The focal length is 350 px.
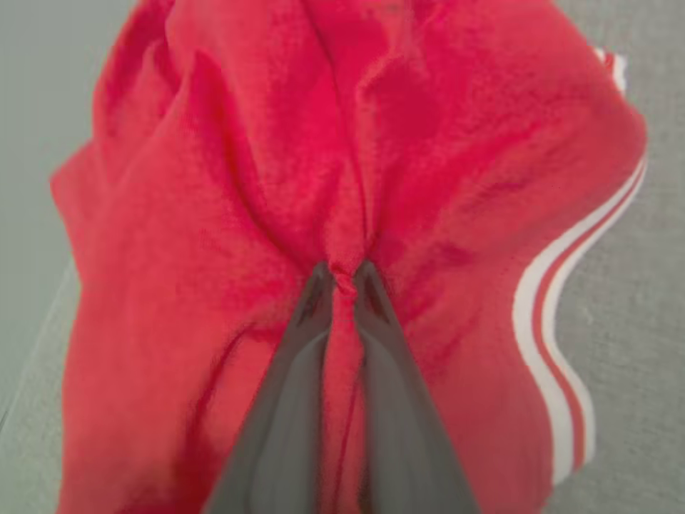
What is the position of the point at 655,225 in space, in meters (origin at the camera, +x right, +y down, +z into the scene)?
(0.116, -0.011, 0.122)

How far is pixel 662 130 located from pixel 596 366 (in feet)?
0.326

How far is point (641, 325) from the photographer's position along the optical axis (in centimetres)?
11.6

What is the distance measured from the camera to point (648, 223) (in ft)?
0.403

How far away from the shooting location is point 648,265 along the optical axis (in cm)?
12.0

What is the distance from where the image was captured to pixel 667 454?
0.106 metres

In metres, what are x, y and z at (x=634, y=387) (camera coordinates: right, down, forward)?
(0.098, 0.044, 0.112)

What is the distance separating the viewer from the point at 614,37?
0.145m

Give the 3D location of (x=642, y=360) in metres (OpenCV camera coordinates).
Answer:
(0.102, 0.035, 0.113)

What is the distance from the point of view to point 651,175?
0.415ft

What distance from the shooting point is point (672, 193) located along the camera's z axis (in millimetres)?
124

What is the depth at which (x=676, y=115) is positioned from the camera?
131 millimetres

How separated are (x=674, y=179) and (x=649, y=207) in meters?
0.016

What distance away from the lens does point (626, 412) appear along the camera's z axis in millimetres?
111
